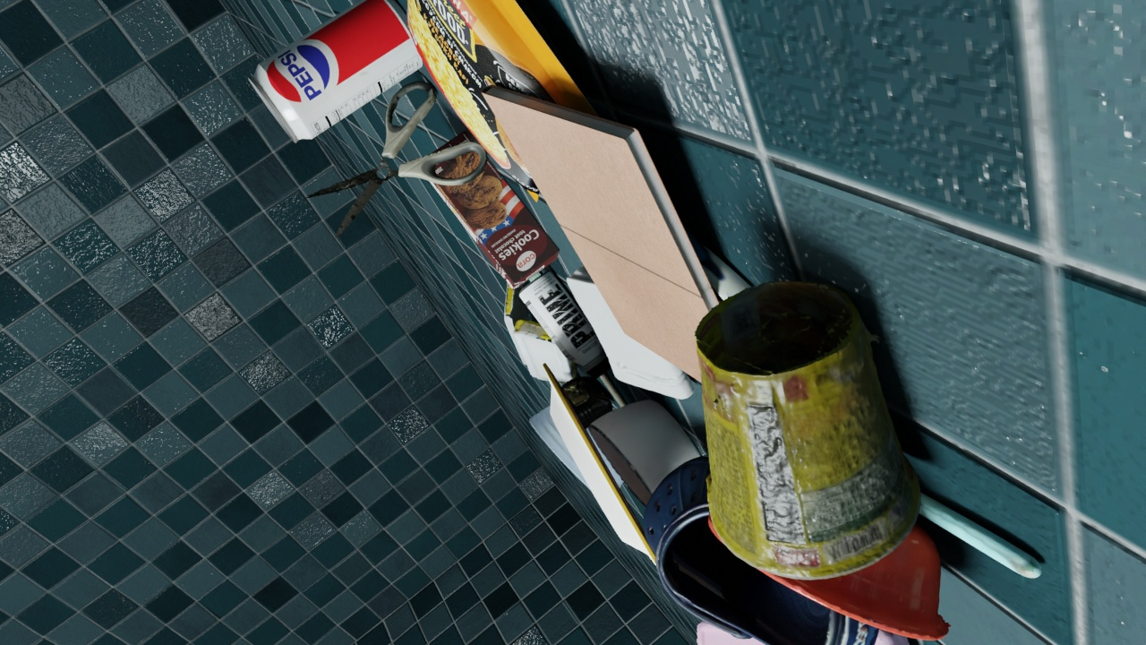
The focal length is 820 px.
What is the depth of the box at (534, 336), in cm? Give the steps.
Opposite edges: (507, 288), (575, 376)
True span: about 13.8 cm
Span in pixels = sqrt((575 - 507)^2 + (376 - 288)^2) = 111 px
Depth = focal length * true span / span in pixels = 820 * 13.8 / 111 = 101.9 cm
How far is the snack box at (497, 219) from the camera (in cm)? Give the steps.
Opposite edges: (449, 159), (538, 272)
True span: about 13.2 cm
Span in pixels = sqrt((538 - 449)^2 + (272 - 159)^2) = 144 px
Depth = focal length * true span / span in pixels = 820 * 13.2 / 144 = 75.2 cm
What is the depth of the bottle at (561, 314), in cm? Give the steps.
Opposite edges: (533, 279), (596, 367)
True span: about 10.9 cm
Span in pixels = sqrt((596 - 533)^2 + (367 - 279)^2) = 108 px
Depth = focal length * true span / span in pixels = 820 * 10.9 / 108 = 82.8 cm
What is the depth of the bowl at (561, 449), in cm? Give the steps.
Opposite edges: (539, 411), (620, 486)
True span: about 14.3 cm
Span in pixels = sqrt((620 - 539)^2 + (486 - 411)^2) = 110 px
Depth = focal length * true span / span in pixels = 820 * 14.3 / 110 = 106.6 cm
